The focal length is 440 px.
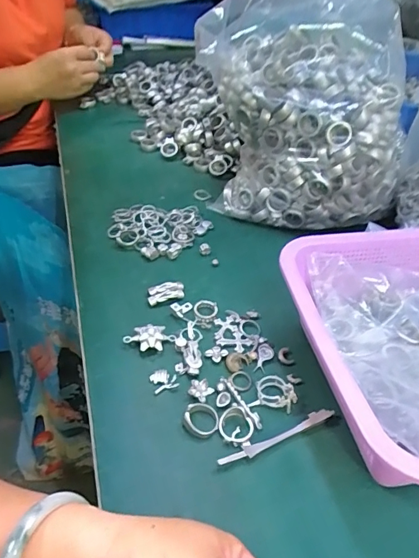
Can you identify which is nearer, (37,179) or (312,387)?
(312,387)

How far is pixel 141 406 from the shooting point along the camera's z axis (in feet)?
1.147

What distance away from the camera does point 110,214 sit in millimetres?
543

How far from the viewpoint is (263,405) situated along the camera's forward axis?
13.81 inches

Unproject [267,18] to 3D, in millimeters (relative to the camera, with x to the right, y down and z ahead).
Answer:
(62, -280, 472)

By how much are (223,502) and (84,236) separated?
33.0 centimetres

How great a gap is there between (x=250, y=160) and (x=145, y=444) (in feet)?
1.210

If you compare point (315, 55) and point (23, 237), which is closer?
point (315, 55)

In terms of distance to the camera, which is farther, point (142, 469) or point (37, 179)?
point (37, 179)

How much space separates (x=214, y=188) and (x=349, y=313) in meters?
0.289

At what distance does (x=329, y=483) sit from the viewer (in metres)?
0.310

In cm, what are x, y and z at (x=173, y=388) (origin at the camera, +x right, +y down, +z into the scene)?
(-3.0, 9.0, 36.1)

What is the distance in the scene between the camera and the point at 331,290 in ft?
1.300

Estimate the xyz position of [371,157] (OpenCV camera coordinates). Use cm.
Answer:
(17.2, -12.9, 46.9)

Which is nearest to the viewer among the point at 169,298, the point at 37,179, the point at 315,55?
the point at 169,298

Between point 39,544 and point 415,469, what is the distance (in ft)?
0.645

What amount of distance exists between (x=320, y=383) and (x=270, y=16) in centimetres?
38.0

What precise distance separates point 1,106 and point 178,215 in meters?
0.462

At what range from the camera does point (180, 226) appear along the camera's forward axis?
20.48 inches

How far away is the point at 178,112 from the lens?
0.717m

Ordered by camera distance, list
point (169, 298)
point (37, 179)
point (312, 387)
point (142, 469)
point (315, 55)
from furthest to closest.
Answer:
1. point (37, 179)
2. point (315, 55)
3. point (169, 298)
4. point (312, 387)
5. point (142, 469)

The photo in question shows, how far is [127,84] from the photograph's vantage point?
2.793 feet

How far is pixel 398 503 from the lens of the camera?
0.301 metres
